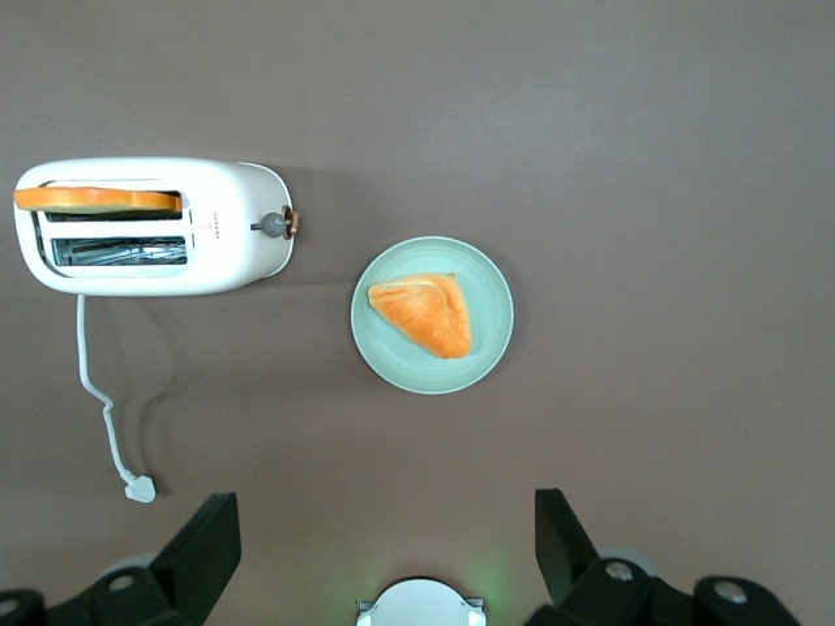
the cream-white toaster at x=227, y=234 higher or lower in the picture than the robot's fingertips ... Higher.
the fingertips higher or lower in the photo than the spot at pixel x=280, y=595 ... Higher.
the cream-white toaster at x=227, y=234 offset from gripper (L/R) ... 17.2 cm left.
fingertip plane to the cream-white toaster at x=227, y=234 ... 31.8 cm.
